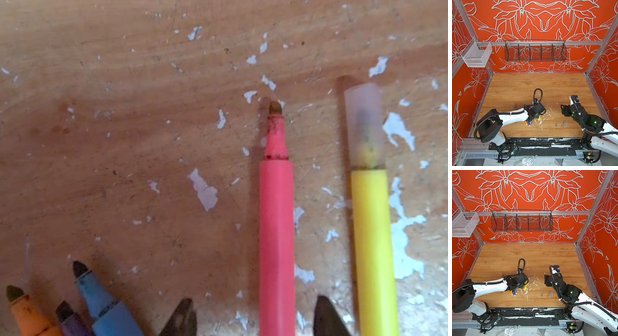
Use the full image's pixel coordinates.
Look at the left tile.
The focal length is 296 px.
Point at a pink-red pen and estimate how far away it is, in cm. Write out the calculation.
Position in the image: (276, 257)
Edges: (259, 259), (294, 258)
Span in the image = √((294 − 259)² + (259 − 258)²) = 35 px
True span ≈ 1.5 cm
Depth = focal length × true span ÷ span in the image = 296 × 1.5 ÷ 35 = 12.7 cm
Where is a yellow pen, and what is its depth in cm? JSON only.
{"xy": [372, 257], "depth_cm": 12.5}
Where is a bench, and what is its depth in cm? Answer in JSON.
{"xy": [139, 29], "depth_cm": 15.3}
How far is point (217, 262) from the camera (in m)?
0.140
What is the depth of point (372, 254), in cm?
12.6
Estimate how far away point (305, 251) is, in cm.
13.8
